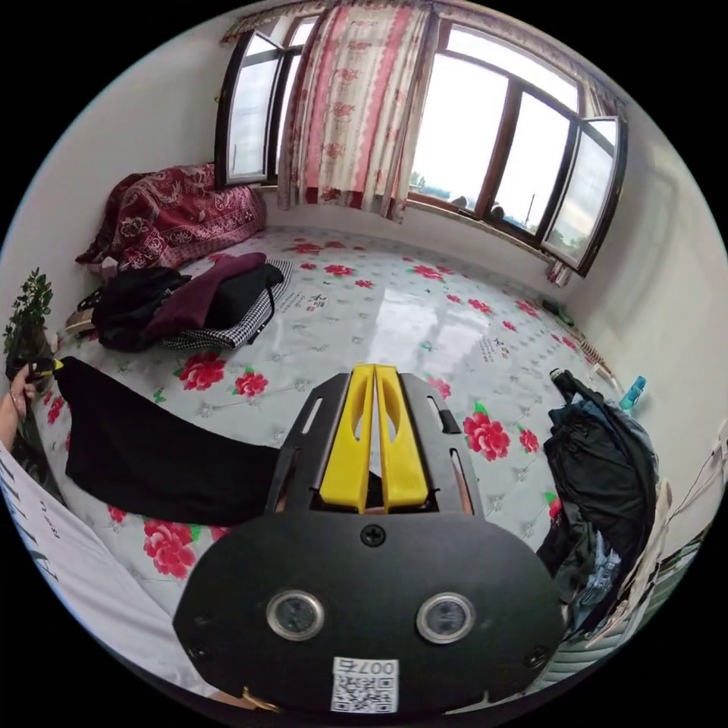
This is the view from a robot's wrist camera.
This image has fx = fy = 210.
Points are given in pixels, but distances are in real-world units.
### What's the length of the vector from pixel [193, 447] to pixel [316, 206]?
185.4 cm.

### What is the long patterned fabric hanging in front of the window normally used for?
Blocking light and giving privacy

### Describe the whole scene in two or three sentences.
A gripper with yellow jaws is held over a pale surface printed with red flowers, in a room with white walls and open windows. Piles of dark clothing lie on the left and right, and a black garment is stretched out near the gripper. A dark red patterned cover is bunched in the far left corner, and a person's hand holds a second tool at the left edge.

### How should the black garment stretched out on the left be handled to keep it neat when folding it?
Grip it by the edges and smooth it flat before folding

